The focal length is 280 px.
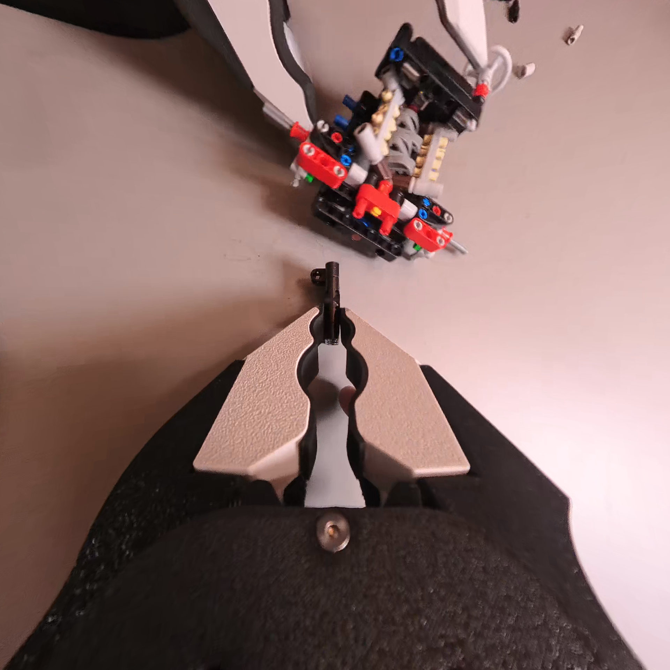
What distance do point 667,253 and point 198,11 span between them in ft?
1.026

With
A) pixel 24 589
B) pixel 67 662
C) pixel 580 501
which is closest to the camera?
pixel 67 662

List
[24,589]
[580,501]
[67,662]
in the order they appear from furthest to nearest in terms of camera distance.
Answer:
1. [580,501]
2. [24,589]
3. [67,662]

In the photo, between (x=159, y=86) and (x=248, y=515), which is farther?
(x=159, y=86)

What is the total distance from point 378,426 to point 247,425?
34 millimetres

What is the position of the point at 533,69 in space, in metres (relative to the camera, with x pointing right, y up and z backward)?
(0.144, 0.193, -0.204)

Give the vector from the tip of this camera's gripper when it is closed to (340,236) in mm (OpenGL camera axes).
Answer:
(3, 47, -21)

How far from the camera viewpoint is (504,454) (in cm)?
6.7

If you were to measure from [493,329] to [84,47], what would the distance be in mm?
310

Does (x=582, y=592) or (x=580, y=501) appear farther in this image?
(x=580, y=501)

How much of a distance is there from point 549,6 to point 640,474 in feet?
1.147

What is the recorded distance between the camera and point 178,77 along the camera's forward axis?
179 mm

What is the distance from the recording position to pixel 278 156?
17.8 cm

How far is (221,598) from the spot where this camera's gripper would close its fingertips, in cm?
12.4

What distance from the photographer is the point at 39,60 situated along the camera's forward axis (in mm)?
171

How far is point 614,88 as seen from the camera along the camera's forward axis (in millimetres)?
216

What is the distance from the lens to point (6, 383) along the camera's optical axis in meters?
0.141

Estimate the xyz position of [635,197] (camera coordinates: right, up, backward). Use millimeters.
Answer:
(216, 98, -201)

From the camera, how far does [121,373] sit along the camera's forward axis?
14.8 centimetres

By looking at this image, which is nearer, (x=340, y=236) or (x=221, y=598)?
(x=221, y=598)

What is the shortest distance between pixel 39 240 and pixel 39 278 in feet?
0.074

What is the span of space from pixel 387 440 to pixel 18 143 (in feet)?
0.837

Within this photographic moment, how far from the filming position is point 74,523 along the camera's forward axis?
134 millimetres

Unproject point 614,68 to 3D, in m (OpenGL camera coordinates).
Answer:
(0.218, 0.209, -0.220)

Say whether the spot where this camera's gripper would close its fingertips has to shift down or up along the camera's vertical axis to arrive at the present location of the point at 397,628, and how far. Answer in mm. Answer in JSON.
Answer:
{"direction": "down", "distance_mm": 56}

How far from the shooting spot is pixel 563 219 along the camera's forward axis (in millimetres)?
192

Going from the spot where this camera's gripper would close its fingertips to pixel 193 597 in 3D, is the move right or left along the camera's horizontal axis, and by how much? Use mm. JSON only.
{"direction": "left", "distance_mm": 21}
